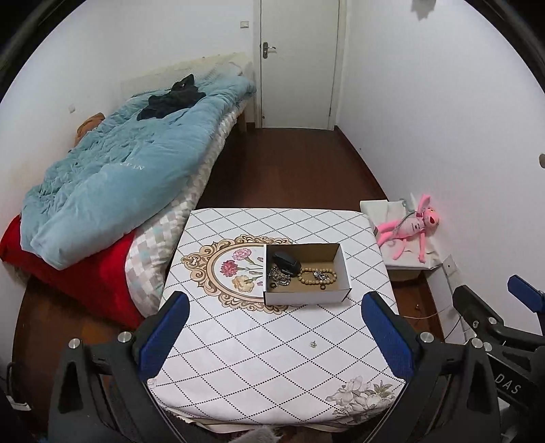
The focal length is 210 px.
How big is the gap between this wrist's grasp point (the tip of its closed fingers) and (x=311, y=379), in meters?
0.326

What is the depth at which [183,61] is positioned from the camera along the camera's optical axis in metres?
1.428

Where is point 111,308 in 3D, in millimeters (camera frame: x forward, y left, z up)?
(511, 546, -259)

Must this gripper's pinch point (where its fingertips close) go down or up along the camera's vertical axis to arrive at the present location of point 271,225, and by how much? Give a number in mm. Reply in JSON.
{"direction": "up", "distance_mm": 52}

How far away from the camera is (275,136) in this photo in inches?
80.36

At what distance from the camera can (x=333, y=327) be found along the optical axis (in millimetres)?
398

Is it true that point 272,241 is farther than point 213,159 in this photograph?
No

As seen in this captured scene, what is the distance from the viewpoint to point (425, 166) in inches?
31.93

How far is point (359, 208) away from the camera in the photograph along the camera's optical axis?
130.4cm

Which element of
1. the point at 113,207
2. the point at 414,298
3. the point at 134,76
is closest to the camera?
the point at 113,207

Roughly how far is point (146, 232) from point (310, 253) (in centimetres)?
45.4

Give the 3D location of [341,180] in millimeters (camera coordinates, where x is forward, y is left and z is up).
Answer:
(1508, -518, 384)

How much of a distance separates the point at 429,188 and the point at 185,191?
108.5 centimetres

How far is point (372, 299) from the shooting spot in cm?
9.5

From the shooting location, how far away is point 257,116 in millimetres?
2090

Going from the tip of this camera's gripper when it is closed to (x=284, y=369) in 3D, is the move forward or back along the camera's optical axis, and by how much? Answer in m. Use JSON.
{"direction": "forward", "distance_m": 0.211}

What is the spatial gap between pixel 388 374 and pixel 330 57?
2.438 m

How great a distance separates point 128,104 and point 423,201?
236.1 cm

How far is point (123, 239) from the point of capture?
46.6 cm

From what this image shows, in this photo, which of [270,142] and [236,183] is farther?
[270,142]

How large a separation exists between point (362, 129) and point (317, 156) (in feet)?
1.570

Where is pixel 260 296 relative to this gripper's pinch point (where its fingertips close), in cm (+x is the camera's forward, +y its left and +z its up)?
(31.8, 3.0, -11.1)

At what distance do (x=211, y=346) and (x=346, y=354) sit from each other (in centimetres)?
27.7

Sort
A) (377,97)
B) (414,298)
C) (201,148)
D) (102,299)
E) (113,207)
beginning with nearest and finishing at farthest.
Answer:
1. (113,207)
2. (102,299)
3. (201,148)
4. (414,298)
5. (377,97)

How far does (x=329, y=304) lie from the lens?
43.6 cm

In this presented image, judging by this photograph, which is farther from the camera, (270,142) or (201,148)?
(270,142)

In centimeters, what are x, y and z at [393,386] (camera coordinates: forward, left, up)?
(29.1, -25.1, -32.4)
